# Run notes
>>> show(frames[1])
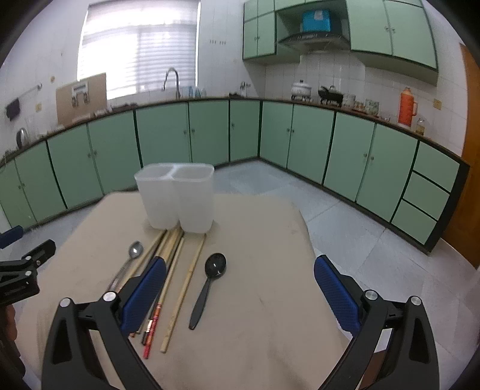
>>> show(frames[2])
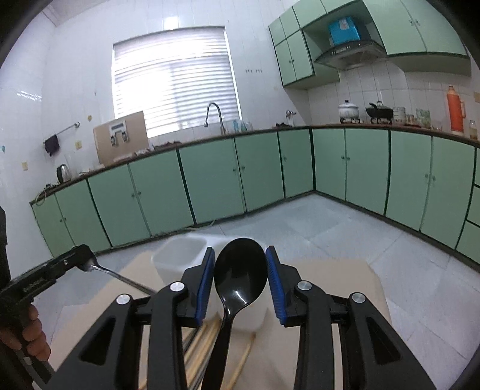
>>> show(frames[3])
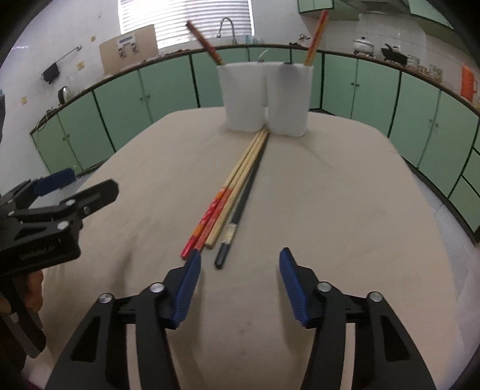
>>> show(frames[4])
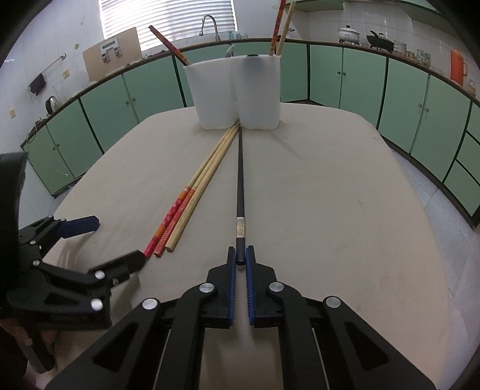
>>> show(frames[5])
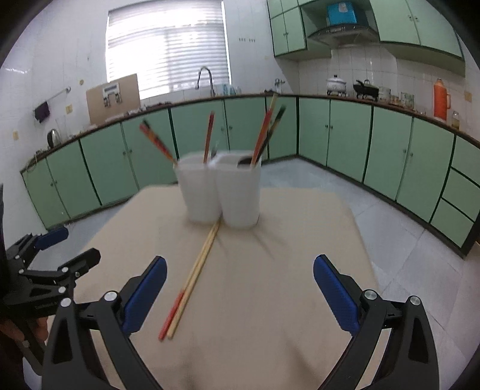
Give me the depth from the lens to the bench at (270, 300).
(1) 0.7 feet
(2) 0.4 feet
1

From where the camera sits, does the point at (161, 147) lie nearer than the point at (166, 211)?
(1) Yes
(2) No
1

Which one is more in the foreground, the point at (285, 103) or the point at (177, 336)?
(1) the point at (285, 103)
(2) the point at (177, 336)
2

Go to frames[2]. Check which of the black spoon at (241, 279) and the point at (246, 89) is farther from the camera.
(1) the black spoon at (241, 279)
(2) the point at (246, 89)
2

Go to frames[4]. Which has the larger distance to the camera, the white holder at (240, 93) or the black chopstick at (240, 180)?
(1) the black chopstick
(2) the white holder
2

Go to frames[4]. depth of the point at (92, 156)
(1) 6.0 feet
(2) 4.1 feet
2

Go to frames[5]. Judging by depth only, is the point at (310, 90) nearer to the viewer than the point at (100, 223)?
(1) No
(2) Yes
1

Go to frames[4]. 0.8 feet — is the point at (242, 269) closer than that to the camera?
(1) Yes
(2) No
1

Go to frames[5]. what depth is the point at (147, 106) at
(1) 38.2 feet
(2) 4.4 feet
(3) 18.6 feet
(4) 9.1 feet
2

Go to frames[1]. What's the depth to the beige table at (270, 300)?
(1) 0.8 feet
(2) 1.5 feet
1

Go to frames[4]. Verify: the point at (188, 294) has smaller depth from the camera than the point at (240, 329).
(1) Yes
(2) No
1

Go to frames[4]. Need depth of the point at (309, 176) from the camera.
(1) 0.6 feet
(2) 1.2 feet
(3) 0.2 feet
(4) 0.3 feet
1

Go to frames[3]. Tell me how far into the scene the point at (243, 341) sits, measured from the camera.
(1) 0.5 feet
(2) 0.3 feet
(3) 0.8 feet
2

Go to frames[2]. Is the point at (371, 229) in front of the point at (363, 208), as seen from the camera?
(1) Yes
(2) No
1

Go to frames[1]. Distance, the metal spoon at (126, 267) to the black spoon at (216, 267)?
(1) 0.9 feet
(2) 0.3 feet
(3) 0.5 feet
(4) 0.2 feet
3

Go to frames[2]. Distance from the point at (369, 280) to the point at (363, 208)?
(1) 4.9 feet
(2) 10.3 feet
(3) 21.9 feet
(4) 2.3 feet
1

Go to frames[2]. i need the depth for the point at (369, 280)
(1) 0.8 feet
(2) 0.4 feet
1

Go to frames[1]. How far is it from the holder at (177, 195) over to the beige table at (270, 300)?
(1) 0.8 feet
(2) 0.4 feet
1

